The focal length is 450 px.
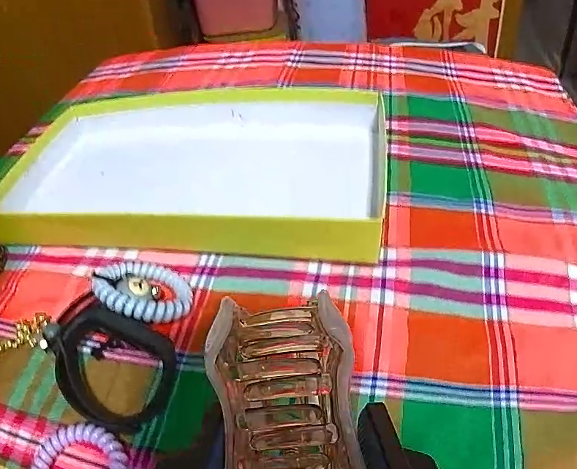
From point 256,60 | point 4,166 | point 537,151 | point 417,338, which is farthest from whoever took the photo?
point 256,60

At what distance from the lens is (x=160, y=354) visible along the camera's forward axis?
199mm

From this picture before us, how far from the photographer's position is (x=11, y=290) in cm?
26.2

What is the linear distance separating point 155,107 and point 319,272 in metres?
0.223

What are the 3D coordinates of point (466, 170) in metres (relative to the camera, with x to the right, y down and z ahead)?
(0.130, -0.050, 0.312)

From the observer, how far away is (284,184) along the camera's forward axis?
1.007ft

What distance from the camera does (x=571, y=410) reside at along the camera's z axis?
17.6cm

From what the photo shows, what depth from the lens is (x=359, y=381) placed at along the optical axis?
200 mm

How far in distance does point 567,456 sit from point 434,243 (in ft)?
0.471

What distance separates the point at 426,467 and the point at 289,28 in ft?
3.864

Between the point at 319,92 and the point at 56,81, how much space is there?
2.471 feet

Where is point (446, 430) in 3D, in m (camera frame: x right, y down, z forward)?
(0.071, 0.086, 0.178)

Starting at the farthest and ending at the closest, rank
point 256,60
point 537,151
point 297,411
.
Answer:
1. point 256,60
2. point 537,151
3. point 297,411

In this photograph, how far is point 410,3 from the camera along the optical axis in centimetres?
108.1

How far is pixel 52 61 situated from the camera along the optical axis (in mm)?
802

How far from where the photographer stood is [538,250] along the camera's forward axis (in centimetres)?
25.0

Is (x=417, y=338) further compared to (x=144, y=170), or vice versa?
(x=144, y=170)

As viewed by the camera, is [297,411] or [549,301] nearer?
[297,411]

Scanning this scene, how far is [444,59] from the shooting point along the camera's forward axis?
46.2 centimetres

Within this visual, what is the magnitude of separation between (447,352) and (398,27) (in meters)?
1.145

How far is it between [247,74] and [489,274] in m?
0.322

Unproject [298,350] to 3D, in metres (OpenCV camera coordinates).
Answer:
(0.003, 0.031, 0.117)
